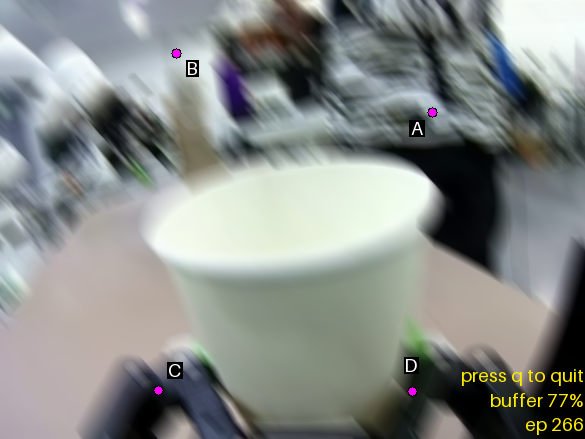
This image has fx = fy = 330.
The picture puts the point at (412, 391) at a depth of 8.3 cm.
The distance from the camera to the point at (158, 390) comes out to 9.2 cm.
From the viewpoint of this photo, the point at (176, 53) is 562.8 cm away.
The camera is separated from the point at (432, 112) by 45.3 cm.
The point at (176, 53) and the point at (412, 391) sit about 690.6 cm from each other.
